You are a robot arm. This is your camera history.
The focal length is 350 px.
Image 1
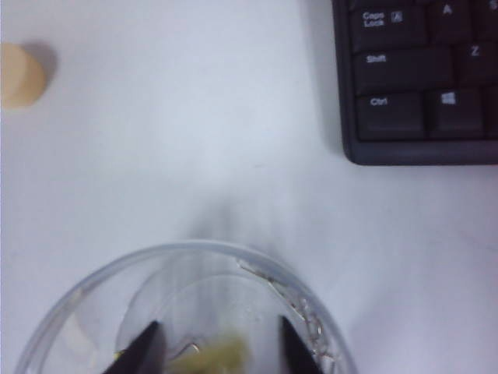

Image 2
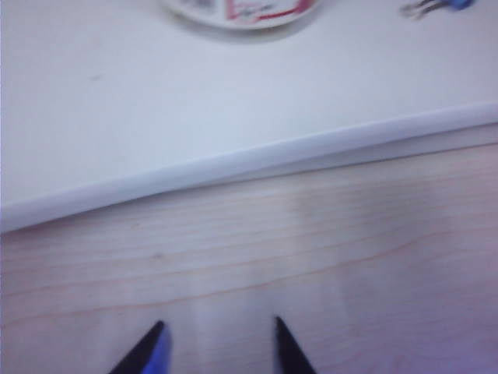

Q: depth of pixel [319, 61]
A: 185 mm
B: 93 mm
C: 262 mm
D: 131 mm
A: A
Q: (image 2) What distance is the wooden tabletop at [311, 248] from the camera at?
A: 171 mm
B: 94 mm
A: A
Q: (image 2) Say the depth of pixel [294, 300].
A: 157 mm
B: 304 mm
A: A
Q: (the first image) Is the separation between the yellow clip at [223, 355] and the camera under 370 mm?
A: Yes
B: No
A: A
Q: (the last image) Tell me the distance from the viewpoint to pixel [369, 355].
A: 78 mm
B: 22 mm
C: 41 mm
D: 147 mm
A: D
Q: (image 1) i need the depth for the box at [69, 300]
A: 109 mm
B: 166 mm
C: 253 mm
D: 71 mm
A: B
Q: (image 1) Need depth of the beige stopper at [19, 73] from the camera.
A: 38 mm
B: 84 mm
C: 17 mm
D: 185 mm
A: D
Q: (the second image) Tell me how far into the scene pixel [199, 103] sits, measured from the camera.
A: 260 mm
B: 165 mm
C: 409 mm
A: B
